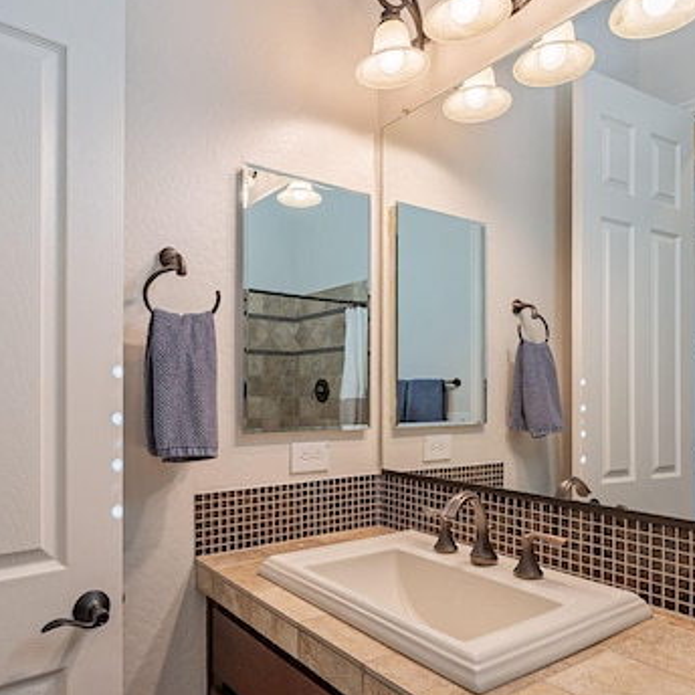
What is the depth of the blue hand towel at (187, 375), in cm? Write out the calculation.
Edges: (180, 313), (183, 461)
Physical size ~ 32.5 cm
Size in the image = sqrt((183 - 180)**2 + (461 - 313)**2) = 148 px
Focal length ~ 560 px
Depth = focal length * physical size / size in the image = 560 * 32.5 / 148 = 123.0 cm
